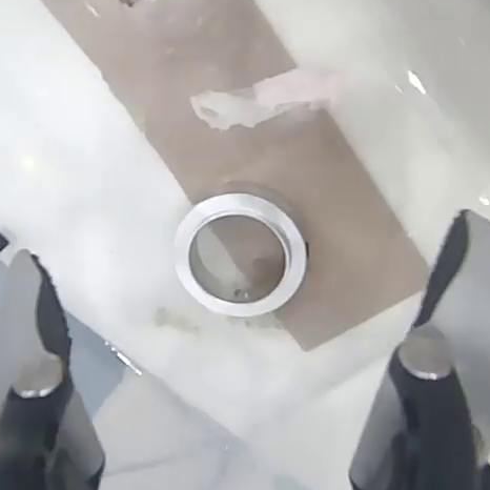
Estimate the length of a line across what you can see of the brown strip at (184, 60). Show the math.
Real size: about 5.7 cm
Opposite edges: (124, 104), (257, 8)
Size in pixels = sqrt((257 - 124)^2 + (104 - 8)^2) = 164 px
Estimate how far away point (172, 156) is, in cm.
18.7
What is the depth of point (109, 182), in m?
0.194
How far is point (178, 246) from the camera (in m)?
0.199
